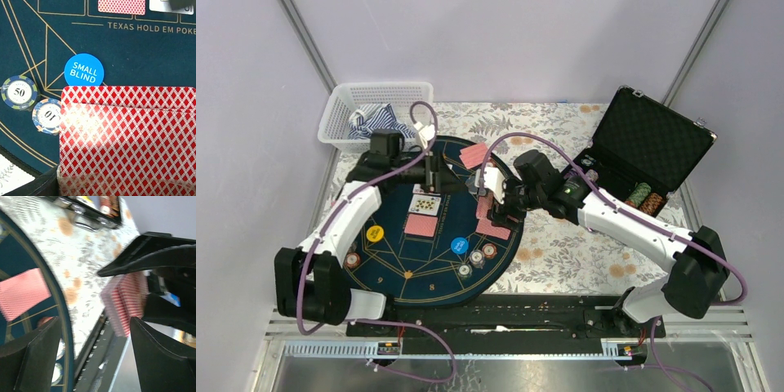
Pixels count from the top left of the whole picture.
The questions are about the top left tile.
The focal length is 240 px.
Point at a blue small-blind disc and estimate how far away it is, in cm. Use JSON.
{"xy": [83, 70], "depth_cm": 30.4}
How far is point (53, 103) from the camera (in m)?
0.27
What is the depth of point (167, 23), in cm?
32.5
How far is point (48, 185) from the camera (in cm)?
9.2
